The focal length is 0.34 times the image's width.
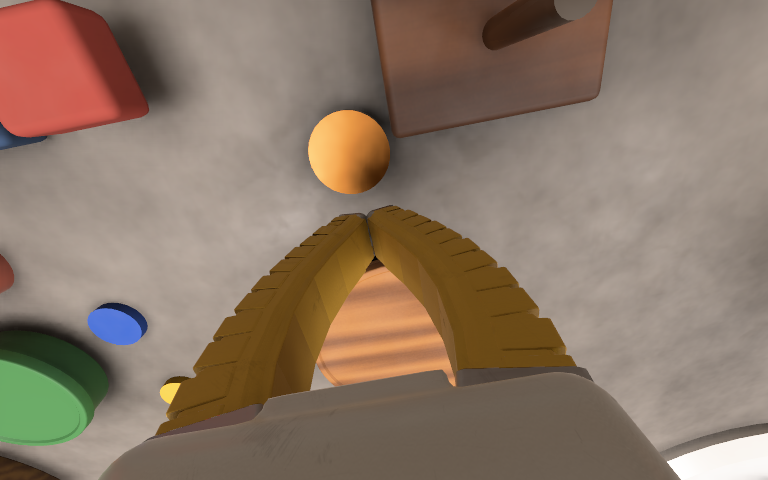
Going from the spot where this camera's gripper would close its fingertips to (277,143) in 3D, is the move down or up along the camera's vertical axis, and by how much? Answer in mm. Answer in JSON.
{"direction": "up", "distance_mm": 65}

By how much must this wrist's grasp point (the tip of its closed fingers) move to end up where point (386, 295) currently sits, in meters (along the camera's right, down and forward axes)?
(0.010, 0.049, 0.063)

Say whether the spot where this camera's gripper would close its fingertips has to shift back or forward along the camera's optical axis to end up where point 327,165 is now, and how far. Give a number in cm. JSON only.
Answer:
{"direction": "forward", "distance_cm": 2.3}

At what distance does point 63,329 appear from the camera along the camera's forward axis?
0.873ft

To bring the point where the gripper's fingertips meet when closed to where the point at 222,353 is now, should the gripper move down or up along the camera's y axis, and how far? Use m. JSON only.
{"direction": "down", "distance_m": 0.035}

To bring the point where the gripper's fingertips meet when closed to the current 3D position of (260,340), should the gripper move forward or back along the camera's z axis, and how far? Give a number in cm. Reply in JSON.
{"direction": "back", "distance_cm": 8.7}

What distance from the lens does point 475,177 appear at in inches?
8.65

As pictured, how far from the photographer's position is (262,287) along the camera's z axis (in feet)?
0.346

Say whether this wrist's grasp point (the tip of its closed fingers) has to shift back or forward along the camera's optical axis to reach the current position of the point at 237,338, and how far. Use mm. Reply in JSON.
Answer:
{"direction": "back", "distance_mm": 85}

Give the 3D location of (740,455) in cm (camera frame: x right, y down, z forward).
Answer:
(48.0, 29.0, 38.2)

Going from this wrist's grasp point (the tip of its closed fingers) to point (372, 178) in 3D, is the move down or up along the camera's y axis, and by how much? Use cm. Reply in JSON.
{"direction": "up", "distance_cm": 3.8}

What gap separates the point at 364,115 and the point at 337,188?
51 mm

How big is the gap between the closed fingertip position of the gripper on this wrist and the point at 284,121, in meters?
0.103

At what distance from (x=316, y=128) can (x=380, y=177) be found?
0.169ft

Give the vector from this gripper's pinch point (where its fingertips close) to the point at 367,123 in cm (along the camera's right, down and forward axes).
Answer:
(-0.3, -7.0, 1.2)

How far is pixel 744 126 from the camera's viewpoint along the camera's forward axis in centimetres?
21.2

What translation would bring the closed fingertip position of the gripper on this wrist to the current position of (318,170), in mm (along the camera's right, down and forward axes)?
(-36, -43, 24)

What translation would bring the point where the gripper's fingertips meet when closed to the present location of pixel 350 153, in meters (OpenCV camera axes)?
(-0.014, -0.053, 0.020)

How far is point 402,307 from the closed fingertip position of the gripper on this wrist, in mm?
95

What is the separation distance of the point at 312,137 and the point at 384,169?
5.1cm
